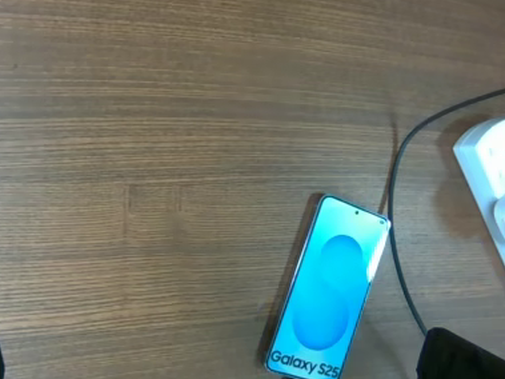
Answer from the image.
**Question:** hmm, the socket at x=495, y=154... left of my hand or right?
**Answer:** Right.

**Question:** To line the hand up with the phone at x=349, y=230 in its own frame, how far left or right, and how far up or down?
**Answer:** Right 10.9 centimeters; down 10.6 centimeters.

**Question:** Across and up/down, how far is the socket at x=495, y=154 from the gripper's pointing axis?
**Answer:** Right 24.4 centimeters; down 5.8 centimeters.

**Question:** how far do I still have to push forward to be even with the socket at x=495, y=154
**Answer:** Approximately 28.2 centimeters.

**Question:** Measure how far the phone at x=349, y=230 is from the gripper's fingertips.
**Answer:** Approximately 27.8 centimeters.

